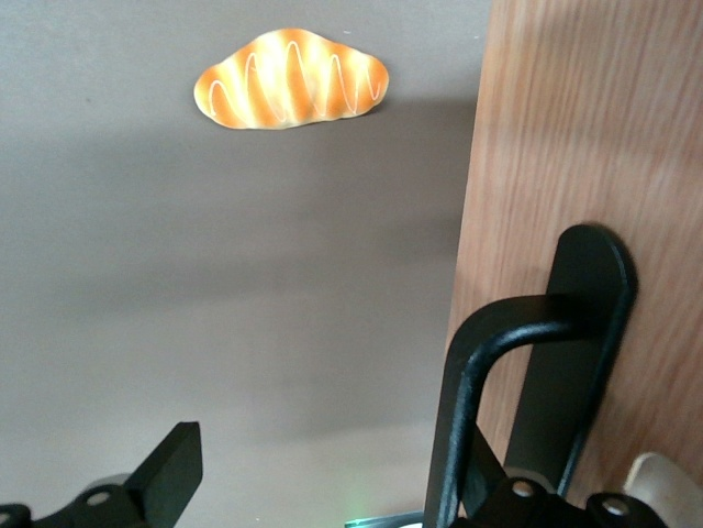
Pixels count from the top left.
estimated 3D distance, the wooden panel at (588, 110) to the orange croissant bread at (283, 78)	20.9 cm
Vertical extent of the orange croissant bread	3.7 cm
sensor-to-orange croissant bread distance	27.9 cm
